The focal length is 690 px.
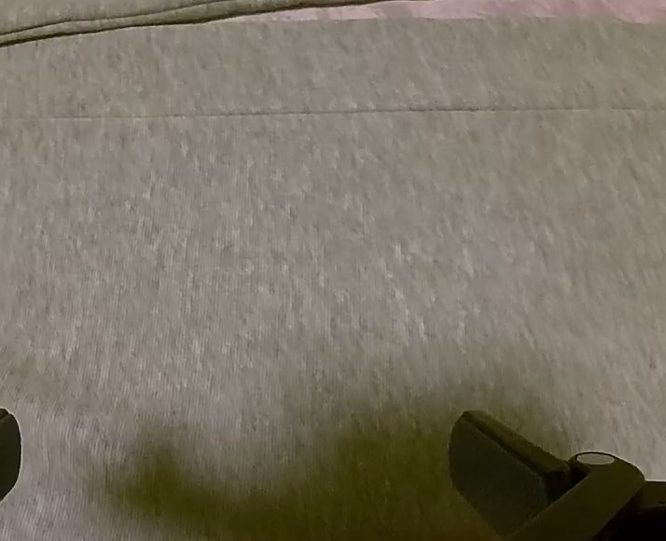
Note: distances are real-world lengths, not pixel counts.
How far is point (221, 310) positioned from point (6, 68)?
0.506 ft

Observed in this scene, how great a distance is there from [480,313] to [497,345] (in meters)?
0.014

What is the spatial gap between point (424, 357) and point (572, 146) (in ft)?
0.407

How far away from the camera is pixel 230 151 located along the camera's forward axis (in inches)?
11.29

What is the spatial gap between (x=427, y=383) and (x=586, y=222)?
10.2cm

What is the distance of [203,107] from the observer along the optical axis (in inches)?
11.67

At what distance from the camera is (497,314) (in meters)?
0.266

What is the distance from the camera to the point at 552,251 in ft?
0.916

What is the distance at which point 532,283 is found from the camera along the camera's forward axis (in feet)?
0.896

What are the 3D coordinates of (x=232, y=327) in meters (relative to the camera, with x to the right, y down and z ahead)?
(-0.037, 0.021, 0.254)

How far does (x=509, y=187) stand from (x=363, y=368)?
10.3 centimetres

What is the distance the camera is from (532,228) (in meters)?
0.283

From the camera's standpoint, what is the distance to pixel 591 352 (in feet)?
0.861

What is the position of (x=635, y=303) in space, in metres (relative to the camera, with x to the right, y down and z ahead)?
(0.128, 0.014, 0.272)

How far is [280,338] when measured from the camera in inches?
10.03

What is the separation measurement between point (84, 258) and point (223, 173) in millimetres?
67

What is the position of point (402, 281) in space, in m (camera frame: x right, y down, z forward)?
(0.027, 0.004, 0.269)

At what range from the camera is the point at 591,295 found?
0.894ft
